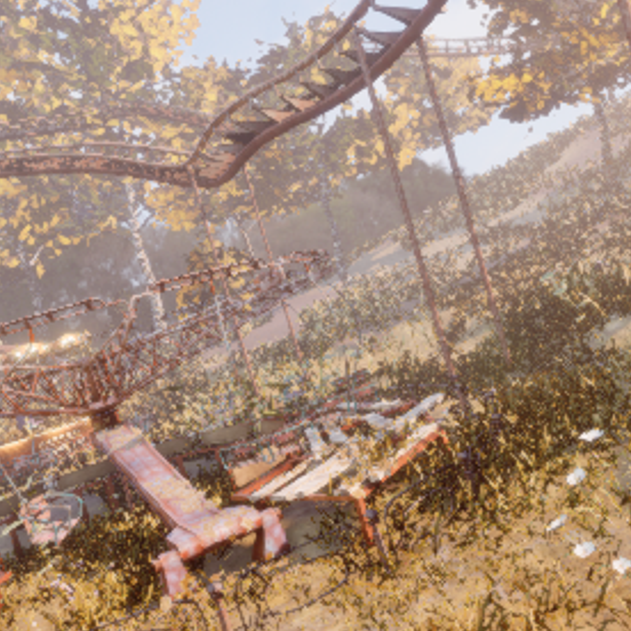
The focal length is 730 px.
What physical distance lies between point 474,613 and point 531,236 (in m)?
39.6

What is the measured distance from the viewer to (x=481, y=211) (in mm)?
59975

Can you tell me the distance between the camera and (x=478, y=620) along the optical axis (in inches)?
226

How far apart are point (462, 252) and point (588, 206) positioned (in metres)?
10.8

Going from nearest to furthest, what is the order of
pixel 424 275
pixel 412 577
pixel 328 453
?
pixel 412 577 → pixel 328 453 → pixel 424 275

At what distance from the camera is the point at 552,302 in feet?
73.4

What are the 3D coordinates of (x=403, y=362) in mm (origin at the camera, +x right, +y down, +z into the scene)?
(3447, 1945, 29374)

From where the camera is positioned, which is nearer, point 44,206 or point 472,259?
point 472,259

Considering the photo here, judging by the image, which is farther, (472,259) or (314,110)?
(472,259)

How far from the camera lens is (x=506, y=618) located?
657cm

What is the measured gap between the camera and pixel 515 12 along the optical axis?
38.6 m

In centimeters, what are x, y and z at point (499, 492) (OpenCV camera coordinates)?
(235, 231, 946)

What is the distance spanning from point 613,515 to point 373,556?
2768 mm

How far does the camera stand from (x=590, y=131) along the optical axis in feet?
212

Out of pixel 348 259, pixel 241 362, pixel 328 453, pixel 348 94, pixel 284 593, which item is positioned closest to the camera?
pixel 284 593

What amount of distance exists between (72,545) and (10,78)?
5920 cm

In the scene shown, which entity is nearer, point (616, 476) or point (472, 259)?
point (616, 476)

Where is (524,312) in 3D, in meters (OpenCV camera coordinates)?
(6.26, -0.04, 22.52)

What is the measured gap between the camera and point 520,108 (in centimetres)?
3665

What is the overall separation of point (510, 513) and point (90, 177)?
60817 mm

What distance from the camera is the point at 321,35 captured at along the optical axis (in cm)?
5662

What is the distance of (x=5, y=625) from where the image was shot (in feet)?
33.3

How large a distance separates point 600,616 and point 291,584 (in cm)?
366
